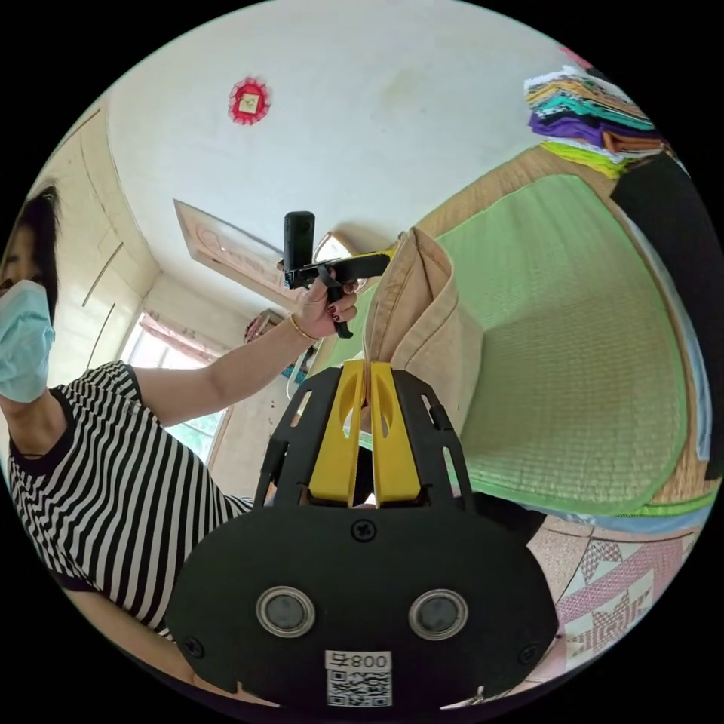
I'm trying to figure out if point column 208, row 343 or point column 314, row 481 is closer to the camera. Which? point column 314, row 481
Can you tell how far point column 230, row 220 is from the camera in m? 1.27 metres
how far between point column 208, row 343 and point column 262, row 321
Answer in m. 1.29 metres
